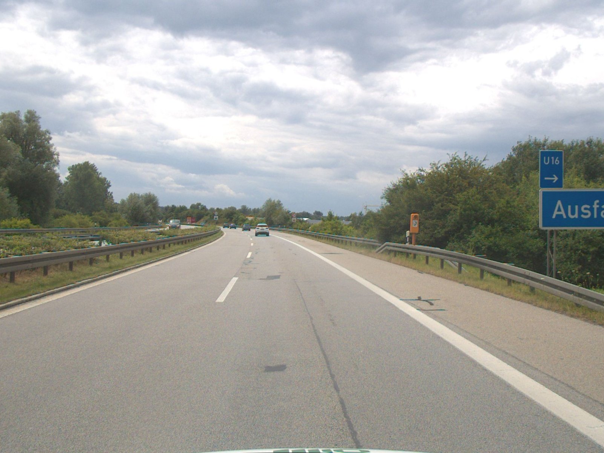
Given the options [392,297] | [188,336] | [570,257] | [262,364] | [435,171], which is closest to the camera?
[262,364]

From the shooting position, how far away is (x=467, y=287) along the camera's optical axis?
15.5 metres

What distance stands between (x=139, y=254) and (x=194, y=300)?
618 inches

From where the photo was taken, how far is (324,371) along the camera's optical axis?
6.55 meters

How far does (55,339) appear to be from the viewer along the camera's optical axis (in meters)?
8.32

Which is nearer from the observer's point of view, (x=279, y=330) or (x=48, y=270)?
(x=279, y=330)

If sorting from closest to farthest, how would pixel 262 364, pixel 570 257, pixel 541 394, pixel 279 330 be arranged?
pixel 541 394, pixel 262 364, pixel 279 330, pixel 570 257

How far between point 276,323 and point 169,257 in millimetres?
20758

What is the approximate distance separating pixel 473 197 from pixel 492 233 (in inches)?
147

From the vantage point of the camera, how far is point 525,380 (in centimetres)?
641

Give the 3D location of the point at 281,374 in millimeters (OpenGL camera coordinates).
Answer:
(-221, -1502, -6500)

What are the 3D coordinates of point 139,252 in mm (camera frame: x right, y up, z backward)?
(-7678, -1170, -28669)

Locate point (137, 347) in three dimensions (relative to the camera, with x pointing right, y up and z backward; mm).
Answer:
(-2114, -1478, -7815)

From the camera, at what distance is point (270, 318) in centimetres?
1040

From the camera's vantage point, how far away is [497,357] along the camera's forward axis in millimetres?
7215

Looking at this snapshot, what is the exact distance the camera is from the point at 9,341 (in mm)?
8172

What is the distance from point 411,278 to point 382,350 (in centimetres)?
1074

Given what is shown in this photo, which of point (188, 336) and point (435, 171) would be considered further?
point (435, 171)

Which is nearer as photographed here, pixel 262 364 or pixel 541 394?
pixel 541 394

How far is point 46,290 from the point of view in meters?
13.6

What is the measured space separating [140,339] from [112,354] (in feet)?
3.02

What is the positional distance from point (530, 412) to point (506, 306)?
6.92 m

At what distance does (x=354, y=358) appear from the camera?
7.31 m
